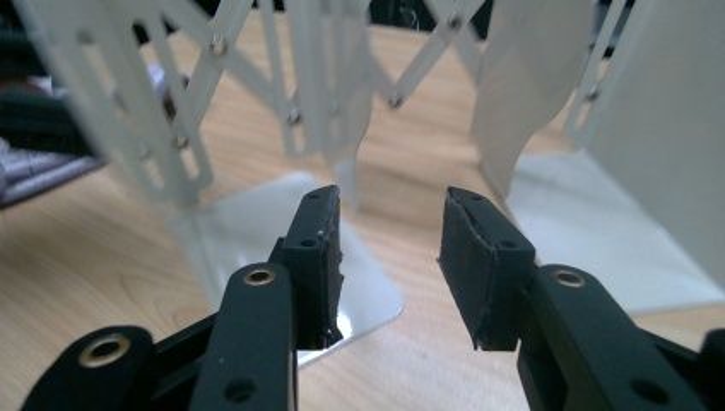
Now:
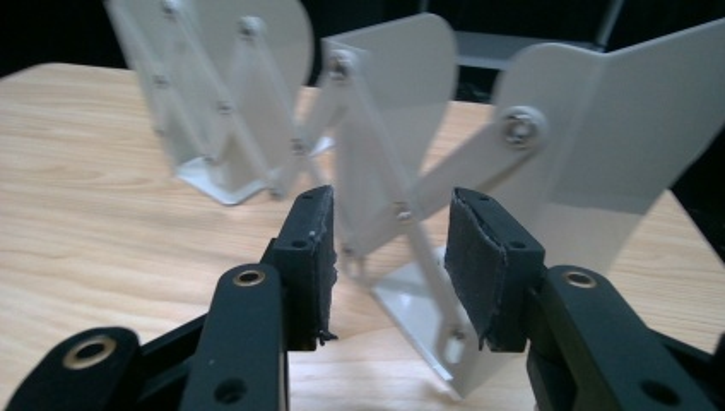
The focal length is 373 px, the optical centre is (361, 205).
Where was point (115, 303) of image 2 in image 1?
hidden
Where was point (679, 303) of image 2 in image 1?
out of view
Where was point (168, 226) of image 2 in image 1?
[371, 150]
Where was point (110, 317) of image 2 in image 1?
hidden
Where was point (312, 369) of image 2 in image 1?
hidden
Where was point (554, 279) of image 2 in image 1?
on the gripper
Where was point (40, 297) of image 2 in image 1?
[270, 191]
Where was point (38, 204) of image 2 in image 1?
[254, 117]
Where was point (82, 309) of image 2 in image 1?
hidden
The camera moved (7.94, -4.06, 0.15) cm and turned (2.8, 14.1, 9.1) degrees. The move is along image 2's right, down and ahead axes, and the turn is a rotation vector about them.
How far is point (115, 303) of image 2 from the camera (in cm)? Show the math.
Same point in image 1: hidden, so can't triangulate
Estimated depth ≈ 23.1 cm
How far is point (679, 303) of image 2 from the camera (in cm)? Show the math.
Same point in image 1: out of view, so can't triangulate
Estimated depth ≈ 23.6 cm
